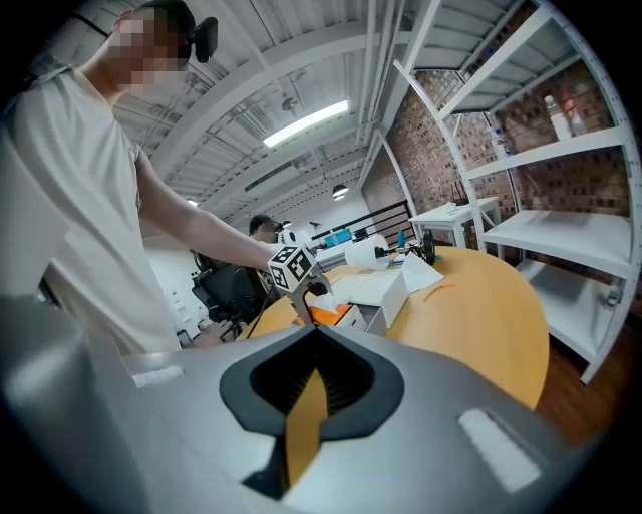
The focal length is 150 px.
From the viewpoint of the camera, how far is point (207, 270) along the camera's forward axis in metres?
0.92

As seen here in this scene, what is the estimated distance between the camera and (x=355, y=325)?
0.29 m

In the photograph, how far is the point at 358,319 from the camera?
0.993 feet

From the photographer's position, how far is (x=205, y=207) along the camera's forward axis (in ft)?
10.88

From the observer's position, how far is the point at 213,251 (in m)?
0.33

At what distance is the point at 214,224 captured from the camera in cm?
31.9

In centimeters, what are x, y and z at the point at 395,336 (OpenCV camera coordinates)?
(15.9, 18.0, 28.1)

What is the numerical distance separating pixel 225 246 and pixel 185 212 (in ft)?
0.43

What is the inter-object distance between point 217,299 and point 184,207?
37.43 inches

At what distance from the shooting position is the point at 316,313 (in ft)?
0.98

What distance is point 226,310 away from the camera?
992mm

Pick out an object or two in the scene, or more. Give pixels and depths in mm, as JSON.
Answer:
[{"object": "box", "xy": [346, 320], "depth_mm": 280}]

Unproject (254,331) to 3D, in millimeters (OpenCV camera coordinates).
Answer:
(-275, 326, 553)
